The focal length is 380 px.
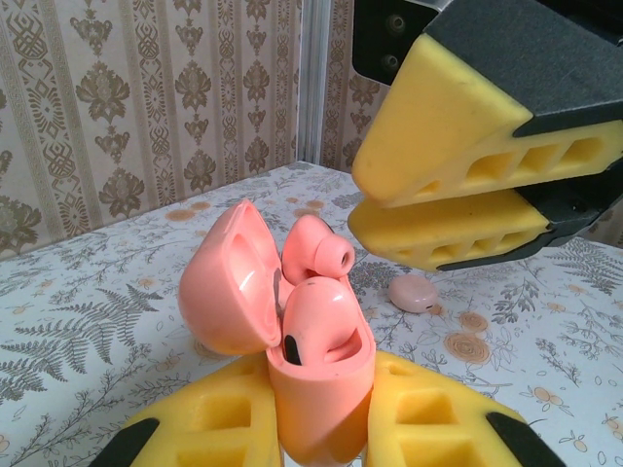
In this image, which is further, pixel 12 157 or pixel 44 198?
pixel 44 198

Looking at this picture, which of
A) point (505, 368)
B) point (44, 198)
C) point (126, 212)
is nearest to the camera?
point (505, 368)

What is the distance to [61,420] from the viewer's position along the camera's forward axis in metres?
0.251

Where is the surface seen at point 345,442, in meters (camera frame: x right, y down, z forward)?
(0.006, 0.039, 0.071)

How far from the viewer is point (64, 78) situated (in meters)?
0.441

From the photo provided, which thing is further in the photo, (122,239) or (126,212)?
(126,212)

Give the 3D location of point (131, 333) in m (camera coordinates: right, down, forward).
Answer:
(-0.160, 0.086, 0.329)

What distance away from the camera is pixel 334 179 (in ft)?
2.351

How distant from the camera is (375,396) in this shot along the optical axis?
0.221ft

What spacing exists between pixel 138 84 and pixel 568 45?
1.797 ft

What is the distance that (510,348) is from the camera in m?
0.341

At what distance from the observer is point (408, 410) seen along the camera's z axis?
6.9 centimetres

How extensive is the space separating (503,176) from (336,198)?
1.777 ft

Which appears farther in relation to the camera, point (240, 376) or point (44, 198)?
point (44, 198)

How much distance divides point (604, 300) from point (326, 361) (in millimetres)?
476

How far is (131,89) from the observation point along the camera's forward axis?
20.05 inches

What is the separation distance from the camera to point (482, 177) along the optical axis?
9.4 cm

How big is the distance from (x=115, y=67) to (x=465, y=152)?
0.532 metres

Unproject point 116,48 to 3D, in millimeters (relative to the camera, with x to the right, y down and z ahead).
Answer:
(-252, -236, 477)

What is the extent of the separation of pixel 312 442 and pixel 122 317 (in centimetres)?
32.8

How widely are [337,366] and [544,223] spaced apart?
0.093 meters

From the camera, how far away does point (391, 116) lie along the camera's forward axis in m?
0.093

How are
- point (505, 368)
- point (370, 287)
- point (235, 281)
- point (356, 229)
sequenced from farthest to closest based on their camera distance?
point (370, 287), point (505, 368), point (356, 229), point (235, 281)
